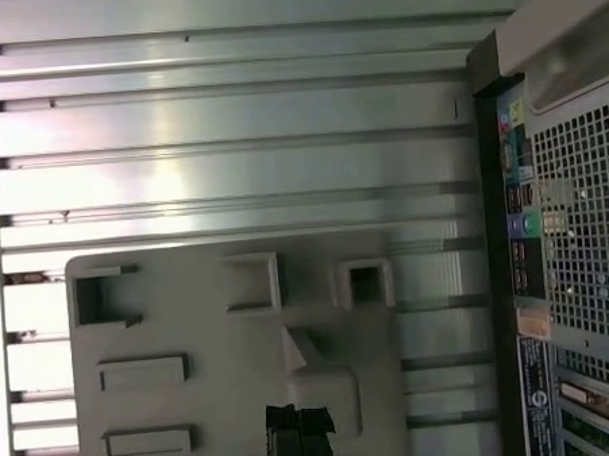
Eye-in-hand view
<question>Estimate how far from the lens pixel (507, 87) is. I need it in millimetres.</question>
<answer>342 millimetres</answer>
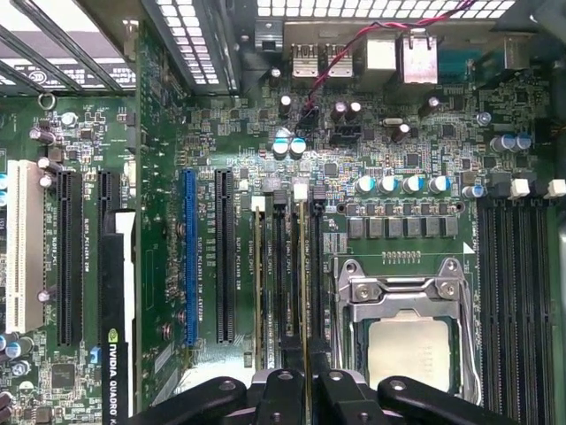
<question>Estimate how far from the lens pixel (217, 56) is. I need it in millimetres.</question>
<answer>151 millimetres</answer>
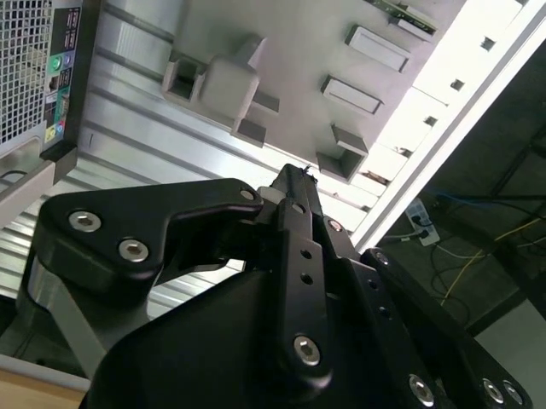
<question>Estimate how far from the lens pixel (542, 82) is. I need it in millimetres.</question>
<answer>1067 millimetres</answer>
